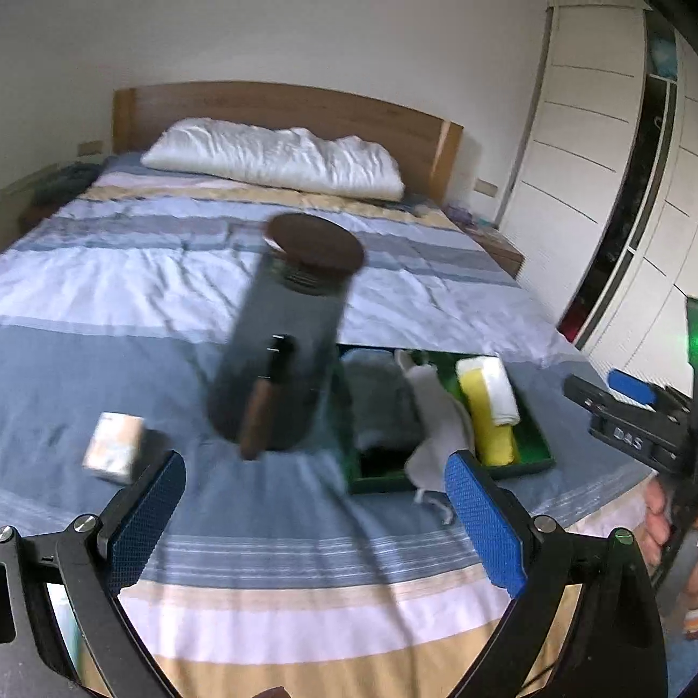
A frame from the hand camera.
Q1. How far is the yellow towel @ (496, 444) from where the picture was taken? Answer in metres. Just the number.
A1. 0.376

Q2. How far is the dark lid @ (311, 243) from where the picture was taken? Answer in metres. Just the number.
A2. 0.244

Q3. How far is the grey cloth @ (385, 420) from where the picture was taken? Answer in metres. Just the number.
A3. 0.363

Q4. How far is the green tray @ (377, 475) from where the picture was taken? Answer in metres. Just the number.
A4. 0.352

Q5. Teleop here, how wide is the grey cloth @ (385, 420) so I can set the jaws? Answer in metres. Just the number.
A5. 0.077

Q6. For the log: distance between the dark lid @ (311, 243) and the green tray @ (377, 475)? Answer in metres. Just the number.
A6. 0.253

